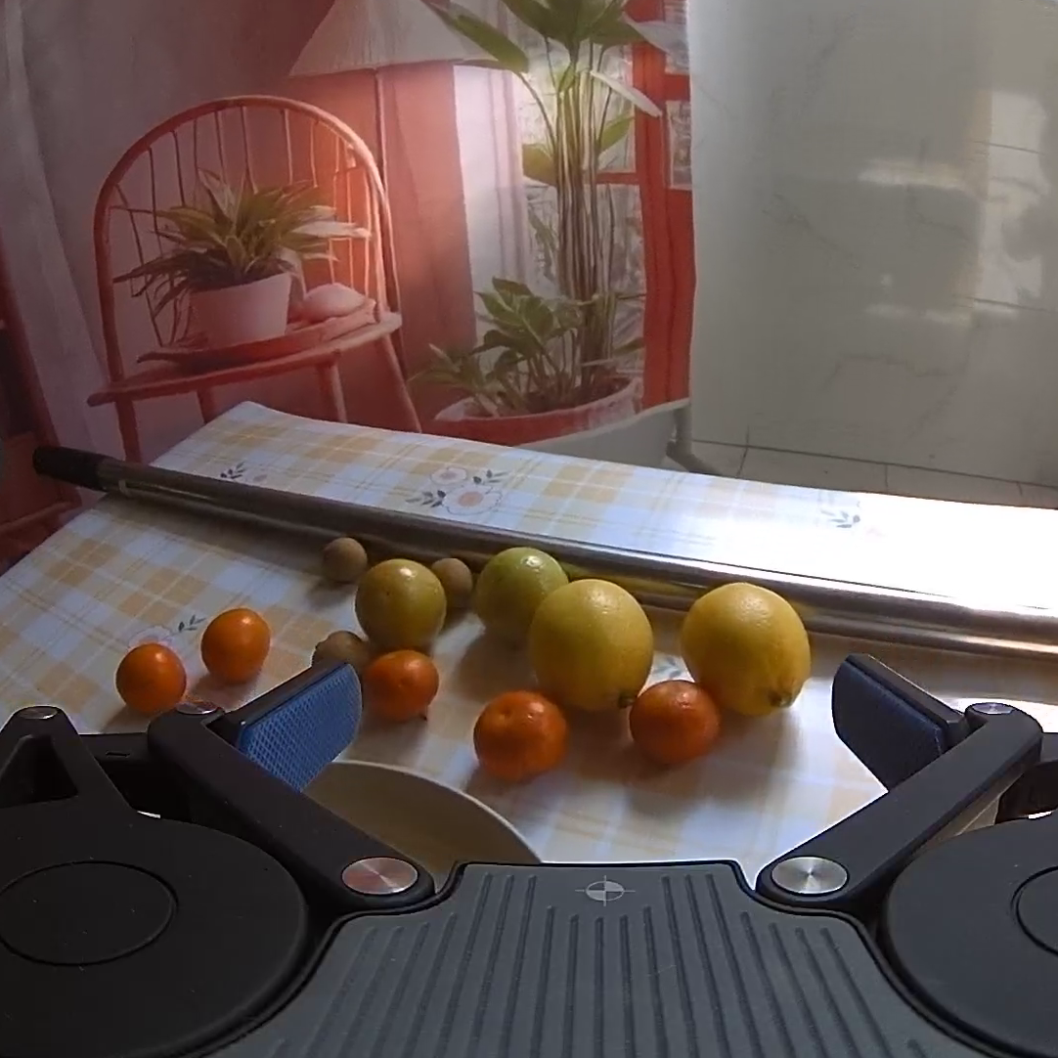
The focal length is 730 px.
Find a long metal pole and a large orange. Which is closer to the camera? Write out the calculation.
Long metal pole: at (833, 608), depth ≈ 34.4 cm
Large orange: at (518, 736), depth ≈ 27.8 cm
Comparison: 27.8 < 34.4
Answer: large orange
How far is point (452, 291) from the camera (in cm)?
101.1
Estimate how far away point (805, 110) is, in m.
1.144
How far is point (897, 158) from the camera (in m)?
1.138
